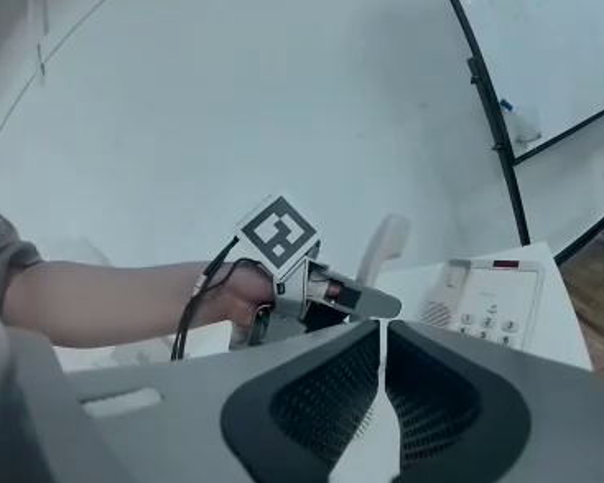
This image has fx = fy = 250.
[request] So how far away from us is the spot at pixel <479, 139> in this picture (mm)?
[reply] 727
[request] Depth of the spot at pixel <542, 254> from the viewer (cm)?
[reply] 29.0
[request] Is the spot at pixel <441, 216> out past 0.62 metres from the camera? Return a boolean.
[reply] True
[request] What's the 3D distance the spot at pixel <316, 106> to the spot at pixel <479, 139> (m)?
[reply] 0.636
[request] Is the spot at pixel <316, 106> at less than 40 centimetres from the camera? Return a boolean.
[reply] False
